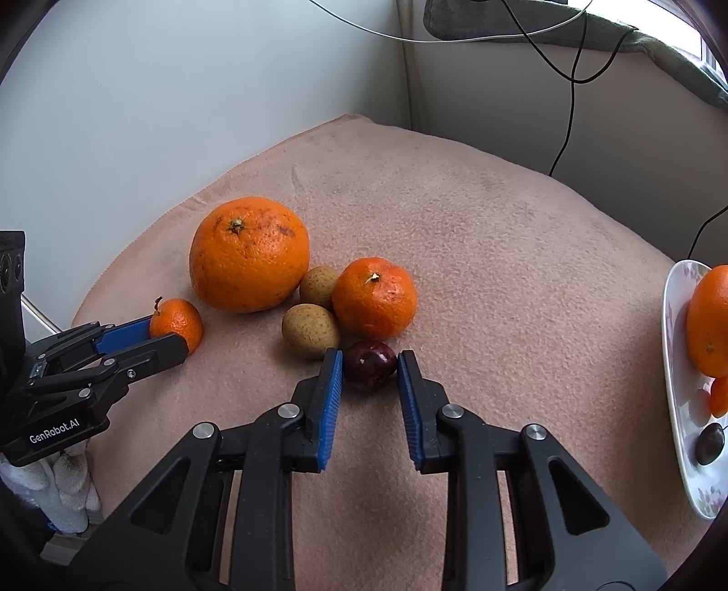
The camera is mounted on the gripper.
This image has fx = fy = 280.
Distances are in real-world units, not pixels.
As the crow flies, the spot at pixel x=274, y=181 to the spot at pixel x=402, y=443 is 9.8 inches.
From the lens, the spot at pixel x=536, y=373 is about 4.5 inches away.
Seen from the camera, the spot at pixel x=274, y=181 lies at a depth of 10.0 inches.
